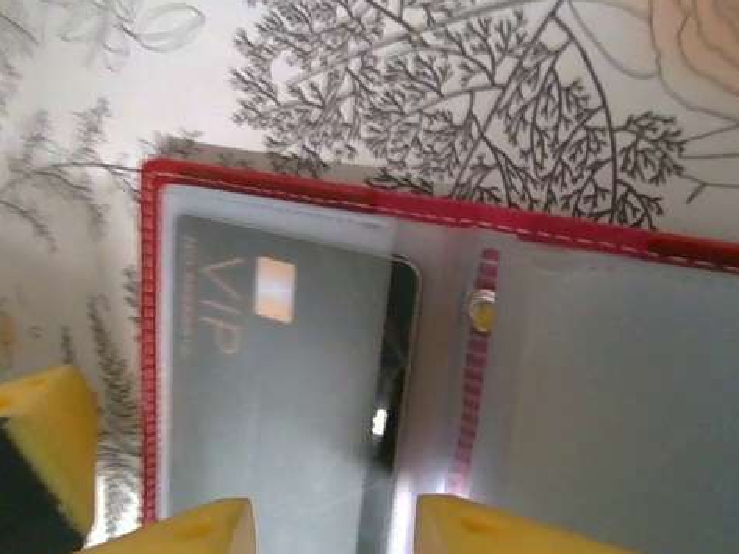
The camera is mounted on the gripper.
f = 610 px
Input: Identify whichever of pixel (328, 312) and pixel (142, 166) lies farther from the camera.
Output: pixel (142, 166)
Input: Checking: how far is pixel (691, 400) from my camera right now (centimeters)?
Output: 8.6 centimeters
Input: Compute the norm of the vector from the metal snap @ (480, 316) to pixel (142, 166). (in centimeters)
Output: 8.6 centimeters
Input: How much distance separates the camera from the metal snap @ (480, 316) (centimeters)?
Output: 10.0 centimeters
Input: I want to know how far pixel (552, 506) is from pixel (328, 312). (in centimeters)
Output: 4.9 centimeters
